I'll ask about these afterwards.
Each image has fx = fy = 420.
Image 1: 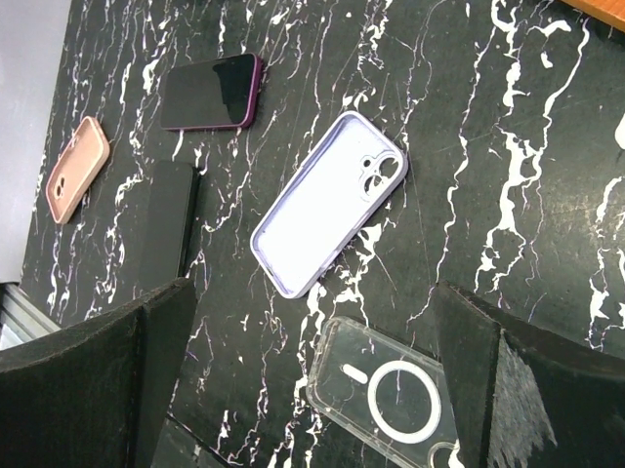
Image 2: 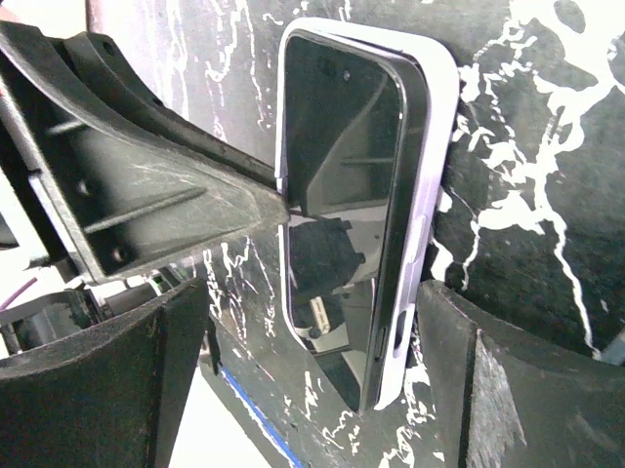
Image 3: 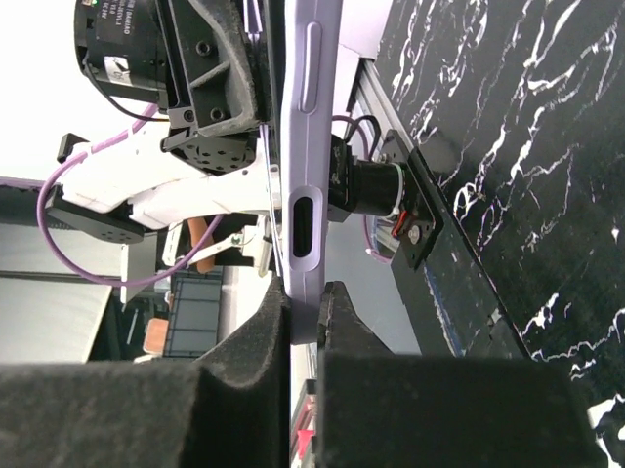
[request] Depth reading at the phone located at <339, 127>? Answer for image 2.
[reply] 0.138 meters
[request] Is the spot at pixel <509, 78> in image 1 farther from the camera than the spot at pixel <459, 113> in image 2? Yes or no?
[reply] Yes
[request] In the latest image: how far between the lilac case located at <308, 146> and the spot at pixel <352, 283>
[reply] 0.576 meters
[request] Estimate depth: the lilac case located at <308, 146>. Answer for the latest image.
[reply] 0.096 meters
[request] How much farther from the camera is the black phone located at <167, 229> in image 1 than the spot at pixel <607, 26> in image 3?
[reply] 0.233 meters
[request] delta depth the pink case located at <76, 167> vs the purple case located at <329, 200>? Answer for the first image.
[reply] 0.260 meters
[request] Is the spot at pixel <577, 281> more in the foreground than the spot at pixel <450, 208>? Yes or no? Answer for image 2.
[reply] Yes
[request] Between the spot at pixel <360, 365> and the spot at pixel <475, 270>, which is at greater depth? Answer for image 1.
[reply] The spot at pixel <360, 365>
